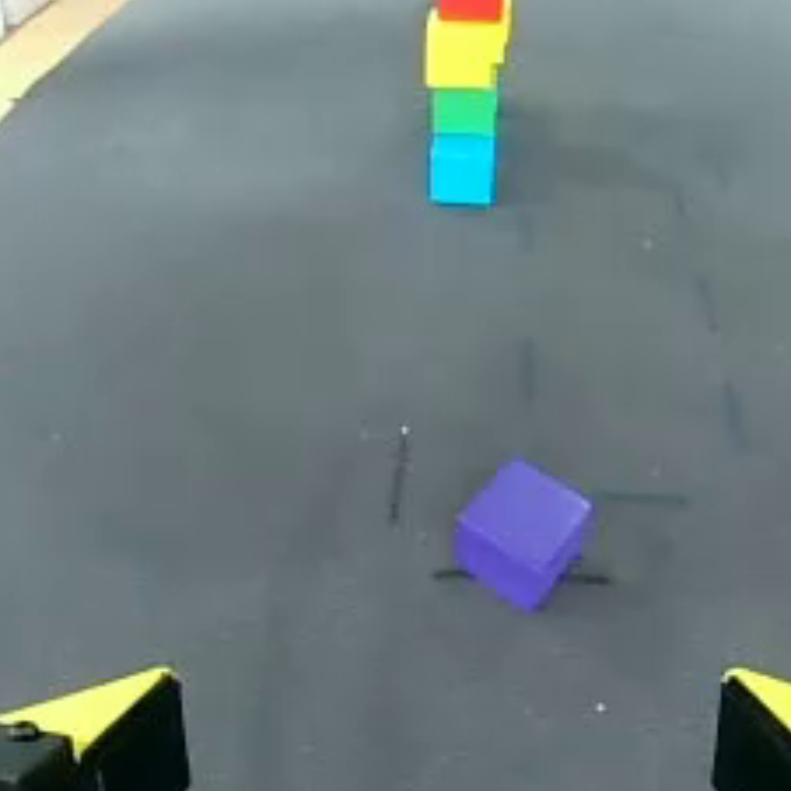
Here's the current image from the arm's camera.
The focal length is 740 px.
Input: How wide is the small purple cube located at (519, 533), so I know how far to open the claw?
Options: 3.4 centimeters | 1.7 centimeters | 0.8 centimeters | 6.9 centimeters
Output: 3.4 centimeters
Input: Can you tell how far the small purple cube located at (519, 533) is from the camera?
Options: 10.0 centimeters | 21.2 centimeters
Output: 21.2 centimeters
